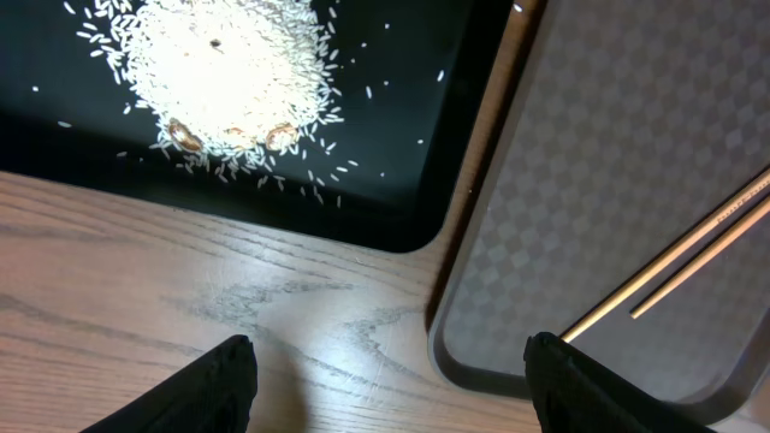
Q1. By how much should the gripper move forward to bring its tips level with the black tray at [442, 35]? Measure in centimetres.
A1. About 18.4 centimeters

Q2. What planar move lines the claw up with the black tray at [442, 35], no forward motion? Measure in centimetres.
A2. Right 3.2 centimeters and up 6.7 centimeters

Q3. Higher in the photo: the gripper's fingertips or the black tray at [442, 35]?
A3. The black tray at [442, 35]

